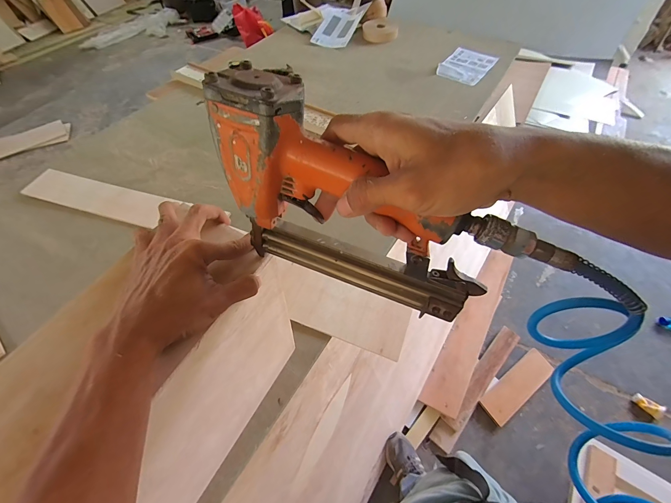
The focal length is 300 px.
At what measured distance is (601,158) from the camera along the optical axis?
18.0 cm

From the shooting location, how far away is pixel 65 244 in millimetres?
854

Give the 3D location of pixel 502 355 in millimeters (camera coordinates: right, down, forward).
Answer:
(753, 469, 1350)

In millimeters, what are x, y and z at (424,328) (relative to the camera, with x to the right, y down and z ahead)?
(364, 315, 1221)

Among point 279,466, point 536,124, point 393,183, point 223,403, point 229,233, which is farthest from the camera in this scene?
point 536,124

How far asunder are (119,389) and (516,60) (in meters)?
2.717

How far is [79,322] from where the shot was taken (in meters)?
0.286

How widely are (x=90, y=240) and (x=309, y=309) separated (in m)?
0.689

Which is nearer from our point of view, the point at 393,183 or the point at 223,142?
the point at 393,183

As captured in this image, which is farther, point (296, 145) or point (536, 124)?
point (536, 124)

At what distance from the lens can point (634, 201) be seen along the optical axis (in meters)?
0.201

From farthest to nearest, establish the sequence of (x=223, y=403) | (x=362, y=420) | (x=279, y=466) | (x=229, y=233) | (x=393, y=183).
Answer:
1. (x=362, y=420)
2. (x=279, y=466)
3. (x=223, y=403)
4. (x=229, y=233)
5. (x=393, y=183)

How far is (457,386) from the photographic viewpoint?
126.7cm

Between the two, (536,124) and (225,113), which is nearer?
(225,113)

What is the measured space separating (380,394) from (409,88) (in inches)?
47.32

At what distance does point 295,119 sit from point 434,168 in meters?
0.104

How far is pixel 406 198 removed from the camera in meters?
0.182

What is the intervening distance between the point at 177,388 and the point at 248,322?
0.101 meters

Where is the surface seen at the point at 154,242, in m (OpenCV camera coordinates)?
(-0.178, -0.009, 0.294)

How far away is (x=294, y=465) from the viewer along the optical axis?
0.797 meters

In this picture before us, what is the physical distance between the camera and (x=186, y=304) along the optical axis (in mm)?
263

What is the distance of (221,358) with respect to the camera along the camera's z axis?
34.2 cm

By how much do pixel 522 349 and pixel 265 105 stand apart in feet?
5.159
